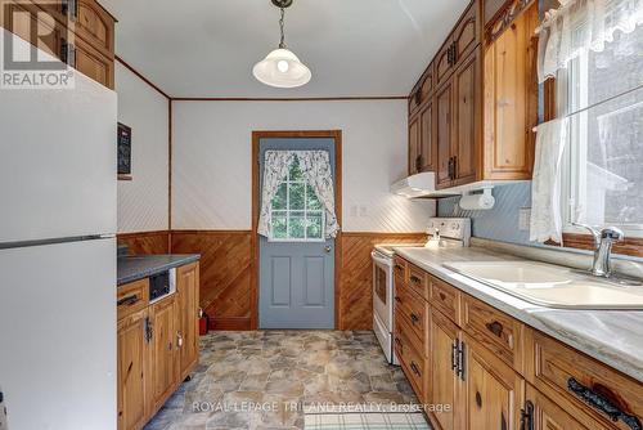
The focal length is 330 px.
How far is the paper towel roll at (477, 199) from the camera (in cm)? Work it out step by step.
Endpoints: (459, 205), (494, 197)
Physical size: about 24.8 cm
Size in the image = sqrt((494 - 459)^2 + (205 - 197)^2) = 36 px
Depth = focal length * physical size / size in the image = 330 * 24.8 / 36 = 227.3 cm
